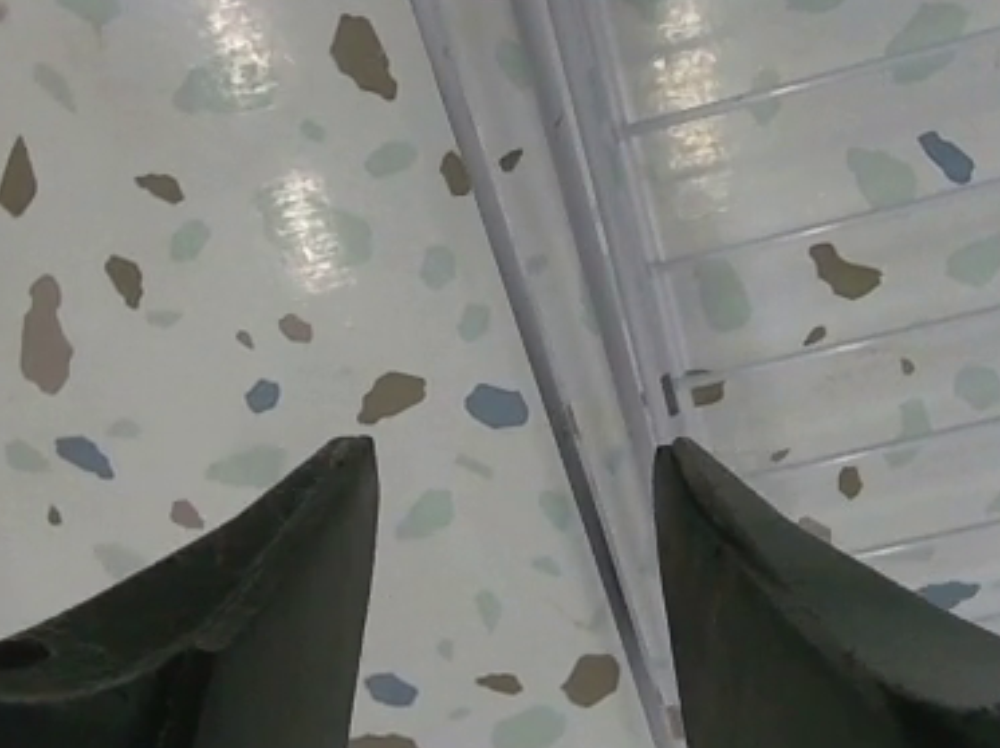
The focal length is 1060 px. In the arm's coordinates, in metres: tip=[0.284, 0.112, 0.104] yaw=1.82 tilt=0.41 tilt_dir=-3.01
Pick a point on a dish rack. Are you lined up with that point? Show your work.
Dish rack: at (918, 30)
Spot straight below the gripper: (491, 217)
Error right in the image ≈ 0.090 m
Error up in the image ≈ 0.042 m
Image right, in the arm's axes = (cos(yaw), sin(yaw)) = (cos(1.82), sin(1.82)) = (-0.247, 0.969)
Image up, in the arm's axes = (-sin(yaw), cos(yaw)) = (-0.969, -0.247)
Move = error right × image right + error up × image up = 0.090 × (-0.247, 0.969) + 0.042 × (-0.969, -0.247) = (-0.063, 0.077) m
Goal = tip + move = (0.284, 0.112) + (-0.063, 0.077) = (0.221, 0.189) m
Length of the move = √((-0.063)² + 0.077²) = 0.099 m
Lined up (within 0.02 m)? 0.099 ≥ 0.02, so no
